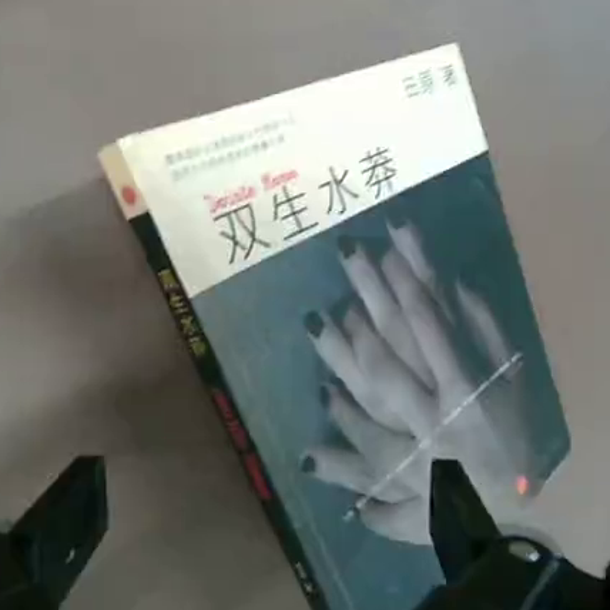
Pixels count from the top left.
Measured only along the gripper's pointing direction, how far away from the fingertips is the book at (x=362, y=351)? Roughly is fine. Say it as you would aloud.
five centimetres

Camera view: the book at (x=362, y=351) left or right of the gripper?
right

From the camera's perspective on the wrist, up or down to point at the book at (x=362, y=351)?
up

